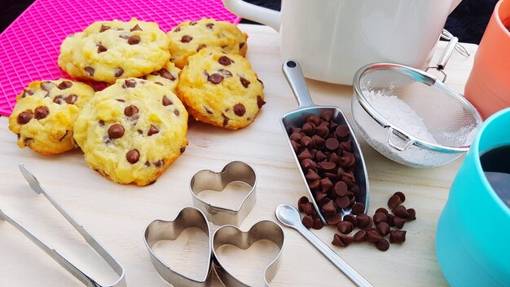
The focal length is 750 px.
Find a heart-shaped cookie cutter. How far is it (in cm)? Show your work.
Pixel: (219, 186)
Opposite edges: (195, 206), (256, 175)
Span in pixels = √((256 − 195)² + (206 − 175)²) = 68 px
Real span ≈ 4.5 cm
Depth = focal length × real span ÷ span in pixels = 750 × 4.5 ÷ 68 = 49.6 cm
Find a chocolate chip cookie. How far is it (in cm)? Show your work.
Pixel: (132, 131)
Opposite edges: (81, 147), (186, 114)
Span in pixels = √((186 − 81)² + (147 − 114)²) = 110 px
Real span ≈ 7.3 cm
Depth = focal length × real span ÷ span in pixels = 750 × 7.3 ÷ 110 = 49.8 cm
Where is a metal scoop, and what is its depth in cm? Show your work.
Pixel: (316, 110)
Opposite edges: (283, 63), (365, 211)
Span in pixels = √((365 − 283)² + (211 − 63)²) = 169 px
Real span ≈ 11.7 cm
Depth = focal length × real span ÷ span in pixels = 750 × 11.7 ÷ 169 = 51.9 cm
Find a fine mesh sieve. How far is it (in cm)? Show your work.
Pixel: (411, 114)
Opposite edges: (354, 86), (470, 143)
Span in pixels = √((470 − 354)² + (143 − 86)²) = 129 px
Real span ≈ 8.9 cm
Depth = focal length × real span ÷ span in pixels = 750 × 8.9 ÷ 129 = 51.7 cm
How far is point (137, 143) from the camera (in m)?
0.49
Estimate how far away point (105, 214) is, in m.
0.48
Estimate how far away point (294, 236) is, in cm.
47.4
